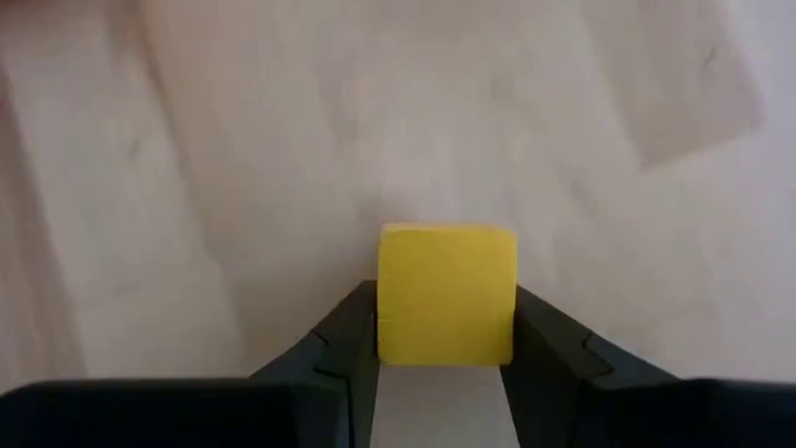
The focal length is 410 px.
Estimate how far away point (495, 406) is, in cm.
12.2
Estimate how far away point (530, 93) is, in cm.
13.3
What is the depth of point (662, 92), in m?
0.135
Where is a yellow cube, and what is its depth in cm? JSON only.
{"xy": [445, 263], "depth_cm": 8.7}
